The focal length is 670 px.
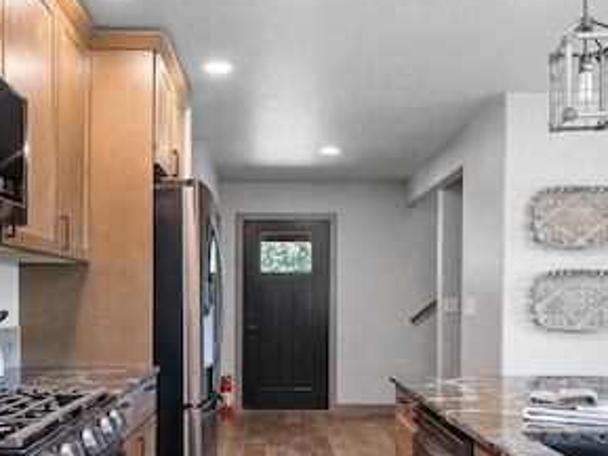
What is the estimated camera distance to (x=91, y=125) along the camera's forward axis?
2.94 m

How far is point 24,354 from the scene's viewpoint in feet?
9.40

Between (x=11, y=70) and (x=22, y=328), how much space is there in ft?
4.16

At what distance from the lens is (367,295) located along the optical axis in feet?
22.6

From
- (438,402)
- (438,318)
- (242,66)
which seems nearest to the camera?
(438,402)

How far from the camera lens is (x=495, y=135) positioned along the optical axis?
4222 mm

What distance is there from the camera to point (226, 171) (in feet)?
20.6

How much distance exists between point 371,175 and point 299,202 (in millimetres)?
809

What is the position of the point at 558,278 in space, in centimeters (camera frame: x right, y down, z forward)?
(147, 30, 391)

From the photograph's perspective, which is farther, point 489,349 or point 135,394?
point 489,349

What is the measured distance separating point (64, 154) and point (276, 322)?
4.50 meters

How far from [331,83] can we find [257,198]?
316 centimetres

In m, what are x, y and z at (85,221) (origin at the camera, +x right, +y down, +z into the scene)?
(-0.93, -0.02, 2.82)

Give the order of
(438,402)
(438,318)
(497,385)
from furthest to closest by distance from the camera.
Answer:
1. (438,318)
2. (497,385)
3. (438,402)

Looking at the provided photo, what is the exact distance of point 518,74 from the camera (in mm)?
3727

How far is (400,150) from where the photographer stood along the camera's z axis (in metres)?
5.52

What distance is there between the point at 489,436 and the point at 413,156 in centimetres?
443

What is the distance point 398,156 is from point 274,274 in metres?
1.90

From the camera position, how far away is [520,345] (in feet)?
12.7

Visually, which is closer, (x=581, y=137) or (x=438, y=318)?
(x=581, y=137)

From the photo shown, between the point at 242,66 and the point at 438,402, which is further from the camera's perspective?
the point at 242,66

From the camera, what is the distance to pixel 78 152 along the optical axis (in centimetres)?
277

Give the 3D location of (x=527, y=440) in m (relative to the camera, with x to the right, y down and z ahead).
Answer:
(0.49, 0.47, 1.46)
